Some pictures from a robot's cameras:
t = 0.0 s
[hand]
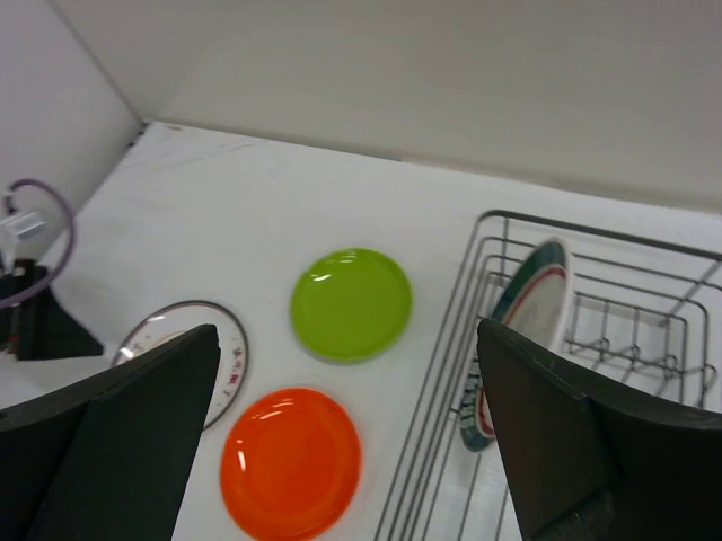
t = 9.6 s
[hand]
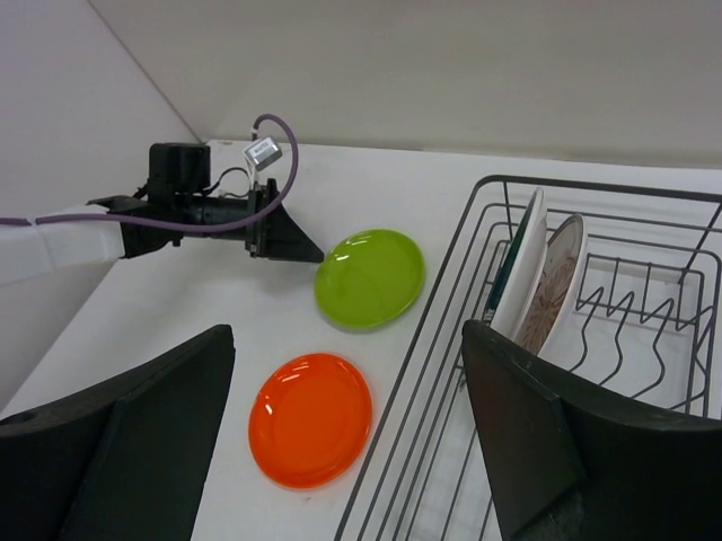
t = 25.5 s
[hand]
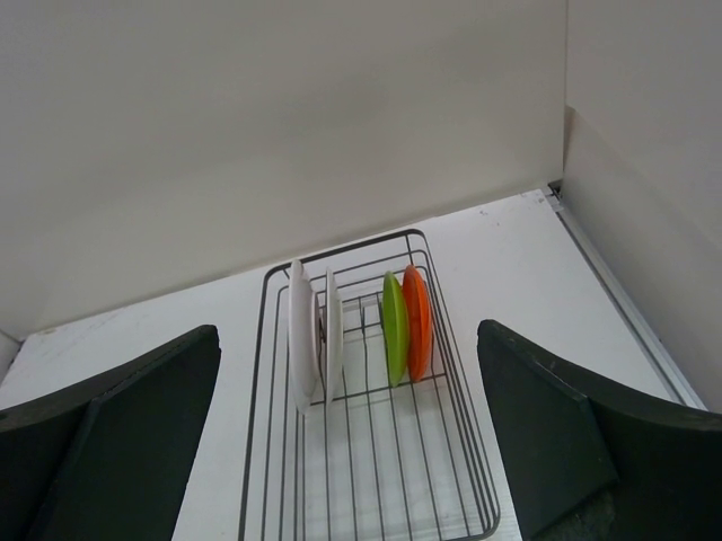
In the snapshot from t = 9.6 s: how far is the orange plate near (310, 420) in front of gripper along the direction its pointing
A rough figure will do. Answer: ~118 millimetres.
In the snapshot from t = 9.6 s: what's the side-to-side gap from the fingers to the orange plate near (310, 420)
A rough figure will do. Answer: 54 millimetres to the left.
